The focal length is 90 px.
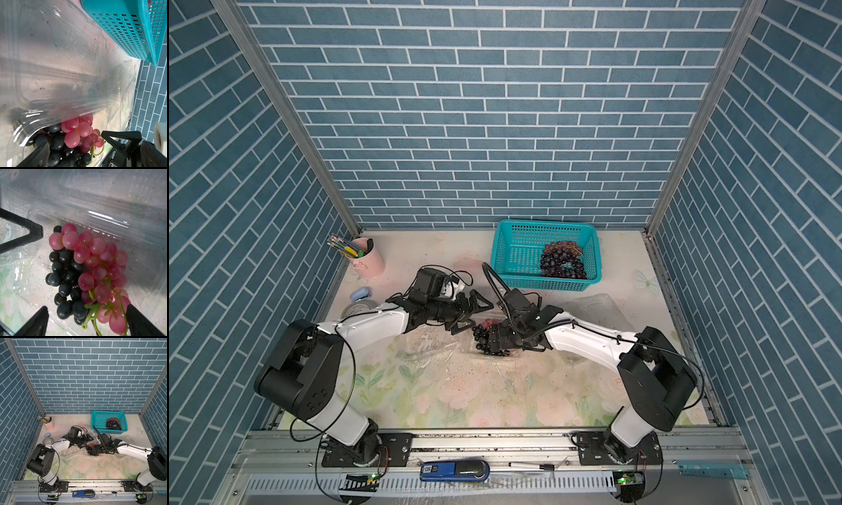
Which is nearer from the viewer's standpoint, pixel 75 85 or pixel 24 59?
pixel 24 59

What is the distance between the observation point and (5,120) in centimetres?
11.7

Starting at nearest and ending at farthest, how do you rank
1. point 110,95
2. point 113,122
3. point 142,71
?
point 110,95
point 113,122
point 142,71

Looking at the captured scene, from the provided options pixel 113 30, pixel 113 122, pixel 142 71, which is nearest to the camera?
pixel 113 30

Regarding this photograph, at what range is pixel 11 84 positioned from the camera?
0.12 meters

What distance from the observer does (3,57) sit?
0.11 m

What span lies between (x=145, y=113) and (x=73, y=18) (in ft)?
2.29

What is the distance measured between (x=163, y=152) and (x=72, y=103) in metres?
0.15

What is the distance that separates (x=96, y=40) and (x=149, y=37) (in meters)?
0.11

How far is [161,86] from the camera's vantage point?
1.755ft

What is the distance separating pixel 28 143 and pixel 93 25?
0.711 feet

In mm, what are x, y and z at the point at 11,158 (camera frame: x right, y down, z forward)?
(-92, 90, 126)

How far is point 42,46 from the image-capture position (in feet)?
0.43

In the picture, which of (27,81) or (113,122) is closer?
(27,81)

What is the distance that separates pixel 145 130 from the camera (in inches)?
23.52

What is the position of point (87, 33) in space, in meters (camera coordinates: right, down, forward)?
(0.009, -0.089, 0.184)

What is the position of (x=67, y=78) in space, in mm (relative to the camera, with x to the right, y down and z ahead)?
(-27, -7, 169)

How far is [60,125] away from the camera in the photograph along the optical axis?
0.14 m

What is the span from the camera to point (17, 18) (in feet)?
0.36

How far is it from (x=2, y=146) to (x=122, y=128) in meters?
0.55

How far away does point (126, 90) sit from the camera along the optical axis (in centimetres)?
44.0

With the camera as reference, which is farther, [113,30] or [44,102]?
[113,30]

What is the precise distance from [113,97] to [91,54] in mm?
188
